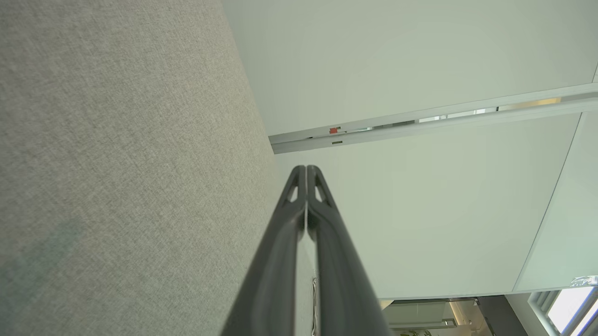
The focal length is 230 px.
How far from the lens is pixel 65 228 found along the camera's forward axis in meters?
0.118

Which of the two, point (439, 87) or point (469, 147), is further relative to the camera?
point (469, 147)

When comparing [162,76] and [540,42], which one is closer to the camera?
[162,76]

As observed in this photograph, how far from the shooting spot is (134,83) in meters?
0.168

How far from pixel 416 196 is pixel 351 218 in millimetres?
264

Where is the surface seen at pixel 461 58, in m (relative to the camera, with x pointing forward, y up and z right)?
(0.600, 0.280, 0.437)

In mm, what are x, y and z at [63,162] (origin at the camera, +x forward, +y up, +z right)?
(120, 0, -131)

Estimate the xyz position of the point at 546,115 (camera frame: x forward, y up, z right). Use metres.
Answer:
(0.636, 0.137, 0.730)

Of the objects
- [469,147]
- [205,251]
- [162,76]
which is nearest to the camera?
[162,76]

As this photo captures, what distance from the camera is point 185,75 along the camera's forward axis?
0.224 m

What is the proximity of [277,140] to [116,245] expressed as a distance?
0.669 m

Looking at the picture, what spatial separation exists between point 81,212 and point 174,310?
10.7 centimetres

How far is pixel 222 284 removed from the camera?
0.775ft

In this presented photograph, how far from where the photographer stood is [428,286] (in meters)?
1.107

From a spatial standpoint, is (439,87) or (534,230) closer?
(439,87)

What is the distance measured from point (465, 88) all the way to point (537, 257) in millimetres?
885

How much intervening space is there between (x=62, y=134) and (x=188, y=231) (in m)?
0.117

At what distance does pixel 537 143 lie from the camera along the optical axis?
0.690 meters

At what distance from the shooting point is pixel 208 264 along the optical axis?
0.221m

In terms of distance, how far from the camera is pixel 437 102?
669 mm

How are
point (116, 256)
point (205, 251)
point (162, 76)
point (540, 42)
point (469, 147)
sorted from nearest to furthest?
1. point (116, 256)
2. point (162, 76)
3. point (205, 251)
4. point (540, 42)
5. point (469, 147)

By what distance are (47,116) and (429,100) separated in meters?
0.777

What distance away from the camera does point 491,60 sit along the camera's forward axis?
0.591 meters
